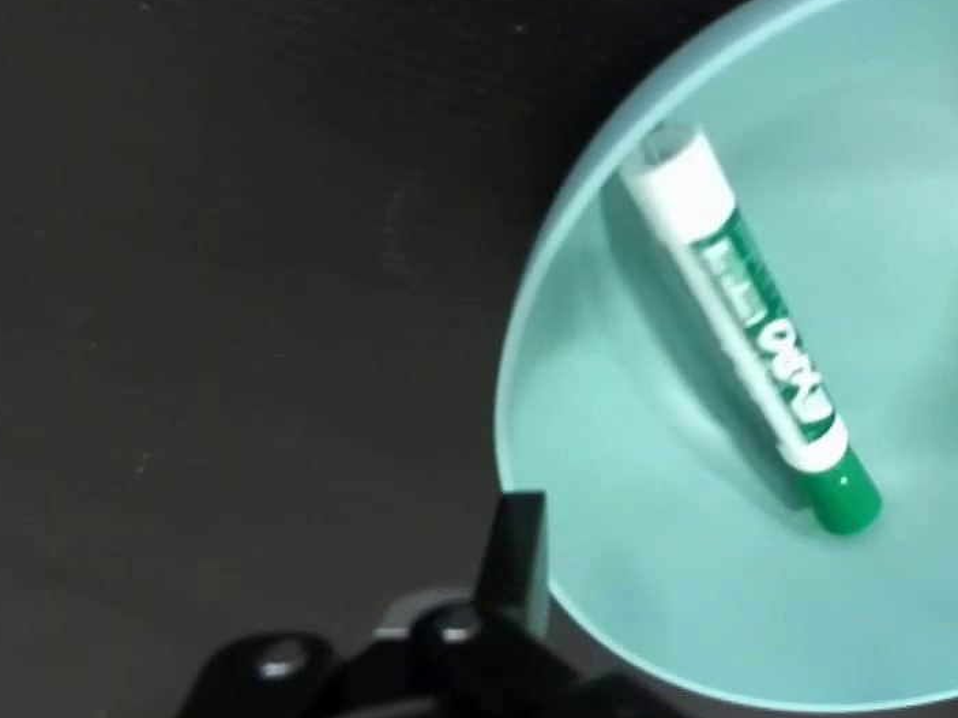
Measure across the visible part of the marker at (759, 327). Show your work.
Real size ≈ 1.7 cm
Edge pixels: (720, 347), (789, 312)
Size in the image = √((789 - 720)² + (347 - 312)²) = 77 px
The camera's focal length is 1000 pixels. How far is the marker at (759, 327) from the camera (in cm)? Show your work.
Distance from the camera = focal length · real size / size in the image = 1000 · 1.7 / 77 = 22.1 cm
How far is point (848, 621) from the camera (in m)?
0.231
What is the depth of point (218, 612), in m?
0.284
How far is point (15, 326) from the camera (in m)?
0.225
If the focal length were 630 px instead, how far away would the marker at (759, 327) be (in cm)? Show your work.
Distance from the camera = focal length · real size / size in the image = 630 · 1.7 / 77 = 13.9 cm
